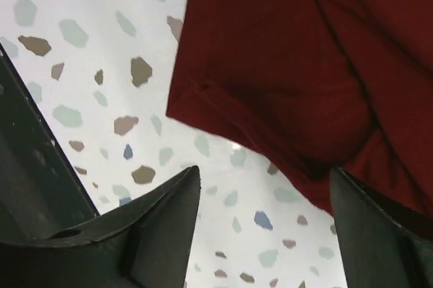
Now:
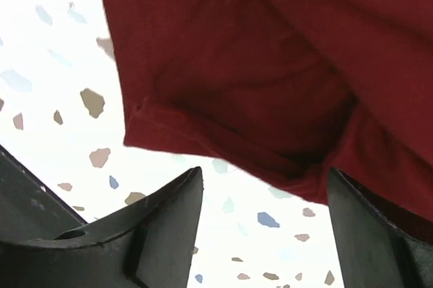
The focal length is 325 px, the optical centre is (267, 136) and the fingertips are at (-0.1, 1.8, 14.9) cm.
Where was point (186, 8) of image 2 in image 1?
[259, 13]
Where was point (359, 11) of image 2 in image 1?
[402, 55]
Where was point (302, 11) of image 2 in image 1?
[360, 43]
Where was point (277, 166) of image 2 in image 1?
[300, 167]
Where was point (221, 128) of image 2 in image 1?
[262, 122]
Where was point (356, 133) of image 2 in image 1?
[369, 153]
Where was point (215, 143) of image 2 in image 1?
[254, 132]
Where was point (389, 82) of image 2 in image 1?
[409, 116]
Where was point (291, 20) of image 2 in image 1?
[348, 48]
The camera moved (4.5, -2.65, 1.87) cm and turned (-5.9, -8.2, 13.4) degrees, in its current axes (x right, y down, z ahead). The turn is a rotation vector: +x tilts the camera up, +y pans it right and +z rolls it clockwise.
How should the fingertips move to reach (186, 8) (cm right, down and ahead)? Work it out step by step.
Match in image 1: (259, 13)
Lens distortion: small
Without the rotation = (259, 13) rotated by (5.9, 8.2, -13.4) degrees = (272, -27)
Disparity in x = 272 − 186 = 86 px
Pixels from centre = 272 − 267 = 5 px
Depth = (focal length × move right − pixels from centre × move ahead) / disparity = (325 × 4.5 − 5 × 1.87) / 86 = (1462.5 − 9.35) / 86 = 1453.15 / 86 = 16.9 cm
Right of the camera = (x − centre x) × depth / focal length = (186 − 267) × 16.9 / 325 = -4.2 cm
Down from the camera = (y − centre y) × depth / focal length = (8 − 136) × 16.9 / 325 = -6.7 cm
From the fingertips = (right, down, depth) − fingertips = (-4.2, -6.7, 16.9) − (-0.1, 1.8, 14.9) = (-4.1, -8.5, 2.0) cm
Between the fingers? no
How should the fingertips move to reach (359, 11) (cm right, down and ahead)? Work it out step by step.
Match in image 1: (402, 55)
Lens distortion: small
Without the rotation = (402, 55) rotated by (5.9, 8.2, -13.4) degrees = (437, -27)
Disparity in x = 437 − 359 = 78 px
Pixels from centre = 437 − 267 = 170 px
Depth = (focal length × move right − pixels from centre × move ahead) / disparity = (325 × 4.5 − 170 × 1.87) / 78 = (1462.5 − 317.9) / 78 = 1144.6 / 78 = 14.7 cm
Right of the camera = (x − centre x) × depth / focal length = (359 − 267) × 14.7 / 325 = 4.2 cm
Down from the camera = (y − centre y) × depth / focal length = (11 − 136) × 14.7 / 325 = -5.7 cm
From the fingertips = (right, down, depth) − fingertips = (4.2, -5.7, 14.7) − (-0.1, 1.8, 14.9) = (4.3, -7.5, -0.2) cm
Between the fingers? no
